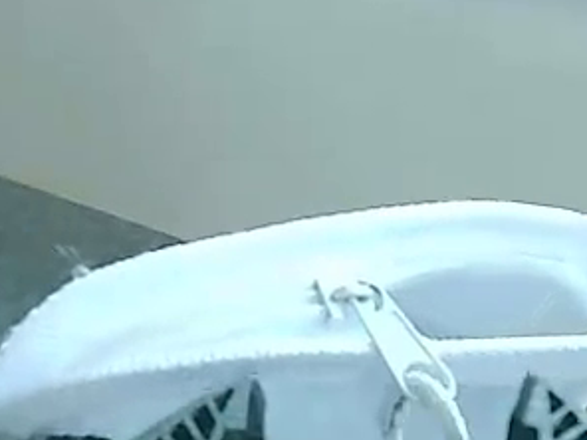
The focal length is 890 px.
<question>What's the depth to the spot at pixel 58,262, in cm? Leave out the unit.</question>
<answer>52</answer>
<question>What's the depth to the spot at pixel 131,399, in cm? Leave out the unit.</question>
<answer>15</answer>
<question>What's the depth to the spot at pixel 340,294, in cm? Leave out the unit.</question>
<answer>15</answer>
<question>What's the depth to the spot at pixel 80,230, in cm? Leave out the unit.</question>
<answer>56</answer>
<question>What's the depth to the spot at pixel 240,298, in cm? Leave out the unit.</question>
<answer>15</answer>
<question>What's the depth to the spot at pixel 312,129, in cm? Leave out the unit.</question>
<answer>51</answer>
